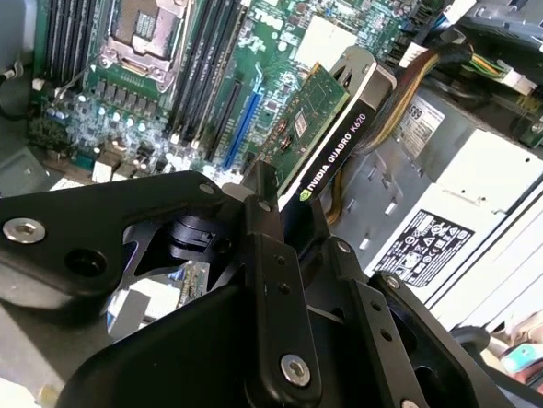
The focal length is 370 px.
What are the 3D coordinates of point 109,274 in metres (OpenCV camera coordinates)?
(-0.030, 0.013, 0.067)

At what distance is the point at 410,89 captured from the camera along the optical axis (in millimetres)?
284

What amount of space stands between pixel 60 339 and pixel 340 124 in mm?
109

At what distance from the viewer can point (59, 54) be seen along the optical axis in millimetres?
340

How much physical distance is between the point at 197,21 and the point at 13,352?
0.325m

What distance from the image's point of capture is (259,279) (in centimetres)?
8.2

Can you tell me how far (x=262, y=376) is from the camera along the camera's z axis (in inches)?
2.37

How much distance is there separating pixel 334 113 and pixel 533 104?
22.7cm

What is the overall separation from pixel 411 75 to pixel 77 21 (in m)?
0.293

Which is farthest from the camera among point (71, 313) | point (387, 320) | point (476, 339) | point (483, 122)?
point (476, 339)

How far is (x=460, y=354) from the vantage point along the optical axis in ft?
0.303

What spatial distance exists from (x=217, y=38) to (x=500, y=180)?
0.261 metres

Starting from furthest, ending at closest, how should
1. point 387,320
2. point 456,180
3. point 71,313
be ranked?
point 456,180, point 387,320, point 71,313

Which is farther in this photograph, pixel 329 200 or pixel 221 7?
pixel 329 200

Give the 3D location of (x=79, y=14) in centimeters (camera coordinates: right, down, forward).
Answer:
(-17.1, -16.9, 32.1)

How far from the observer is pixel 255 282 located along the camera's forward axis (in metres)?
0.081

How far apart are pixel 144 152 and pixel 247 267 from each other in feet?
1.101

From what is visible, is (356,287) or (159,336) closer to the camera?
(159,336)

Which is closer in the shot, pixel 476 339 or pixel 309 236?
pixel 309 236

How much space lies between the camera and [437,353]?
0.093 m

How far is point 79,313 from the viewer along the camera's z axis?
64 millimetres

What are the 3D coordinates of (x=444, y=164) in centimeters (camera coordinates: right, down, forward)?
(11.9, -2.7, 25.0)

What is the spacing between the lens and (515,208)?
0.261m
